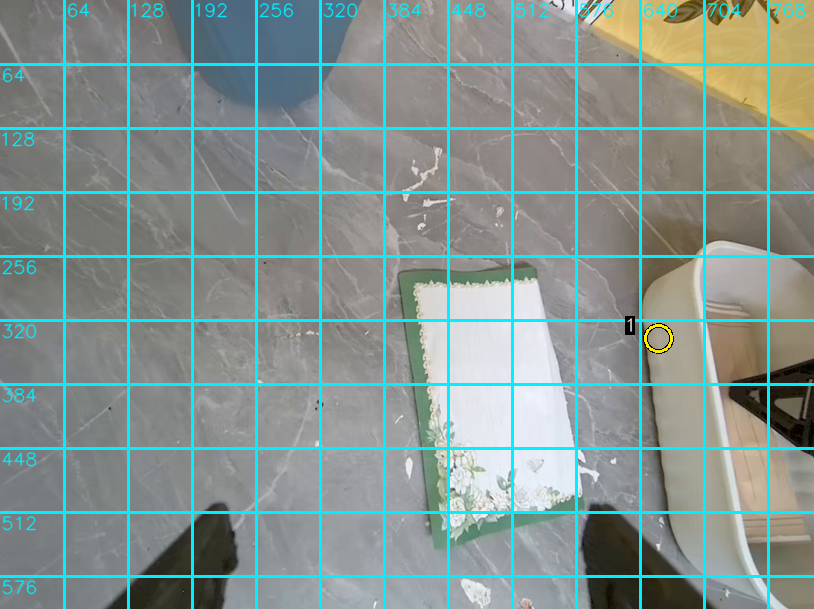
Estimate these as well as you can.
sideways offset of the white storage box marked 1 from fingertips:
20.7 centimeters to the right
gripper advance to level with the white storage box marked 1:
23.0 centimeters
